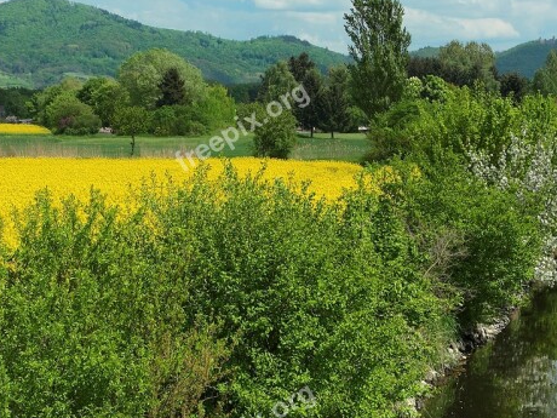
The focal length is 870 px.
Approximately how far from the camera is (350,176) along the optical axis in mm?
39581

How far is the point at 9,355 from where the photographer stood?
30.7 ft

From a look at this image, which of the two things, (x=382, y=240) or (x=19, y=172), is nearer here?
(x=382, y=240)

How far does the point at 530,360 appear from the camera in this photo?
21.9m

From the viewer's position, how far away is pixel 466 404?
18593 millimetres

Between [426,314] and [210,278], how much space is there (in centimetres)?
735

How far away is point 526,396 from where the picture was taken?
19.1 metres

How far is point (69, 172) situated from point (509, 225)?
1847 centimetres

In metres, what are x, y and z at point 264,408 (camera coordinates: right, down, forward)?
(-0.19, 2.65, 11.73)

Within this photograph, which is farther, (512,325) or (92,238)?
(512,325)

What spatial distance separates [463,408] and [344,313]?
6.95 metres

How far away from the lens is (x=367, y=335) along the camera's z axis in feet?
42.1

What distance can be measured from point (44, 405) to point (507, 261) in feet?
51.7

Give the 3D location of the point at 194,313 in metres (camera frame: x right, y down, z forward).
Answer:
(-1.19, 1.47, 12.39)

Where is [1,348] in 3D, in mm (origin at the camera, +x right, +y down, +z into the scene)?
(-2929, 1471, 9297)

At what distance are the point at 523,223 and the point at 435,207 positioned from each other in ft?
9.67

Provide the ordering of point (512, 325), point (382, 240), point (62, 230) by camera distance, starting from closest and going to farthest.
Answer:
point (62, 230) < point (382, 240) < point (512, 325)

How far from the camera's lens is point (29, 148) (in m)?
47.9

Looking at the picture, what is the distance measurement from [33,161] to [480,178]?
21.4 meters

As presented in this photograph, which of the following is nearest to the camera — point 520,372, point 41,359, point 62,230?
point 41,359

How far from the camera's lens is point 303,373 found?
11.9 metres

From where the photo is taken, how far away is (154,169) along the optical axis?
3560 cm

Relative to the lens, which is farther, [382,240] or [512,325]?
[512,325]
